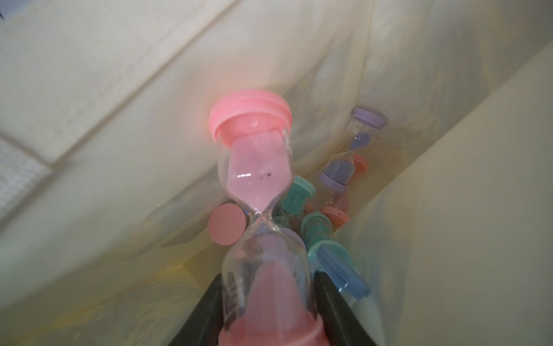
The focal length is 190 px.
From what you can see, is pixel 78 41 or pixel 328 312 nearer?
pixel 78 41

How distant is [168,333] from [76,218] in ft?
0.456

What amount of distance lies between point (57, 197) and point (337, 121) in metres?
0.240

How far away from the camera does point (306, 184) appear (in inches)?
9.62

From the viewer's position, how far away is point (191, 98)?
0.233 ft

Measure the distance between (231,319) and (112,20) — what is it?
0.086 m

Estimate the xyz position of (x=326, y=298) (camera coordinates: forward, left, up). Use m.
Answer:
(0.075, -0.022, -0.045)

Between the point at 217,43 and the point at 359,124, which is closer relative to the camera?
the point at 217,43

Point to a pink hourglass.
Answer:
(257,176)

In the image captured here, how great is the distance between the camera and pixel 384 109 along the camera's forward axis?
23.4 centimetres

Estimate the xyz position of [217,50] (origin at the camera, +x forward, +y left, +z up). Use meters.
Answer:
(0.066, 0.018, 0.039)

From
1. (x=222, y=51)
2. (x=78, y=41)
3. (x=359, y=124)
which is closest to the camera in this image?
(x=78, y=41)

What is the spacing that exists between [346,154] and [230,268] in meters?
0.244

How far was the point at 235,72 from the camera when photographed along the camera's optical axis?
0.077 m

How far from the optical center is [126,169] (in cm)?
7.1

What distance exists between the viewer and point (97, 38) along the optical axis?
0.047 m

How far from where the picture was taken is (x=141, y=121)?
0.063m

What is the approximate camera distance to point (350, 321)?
0.210ft
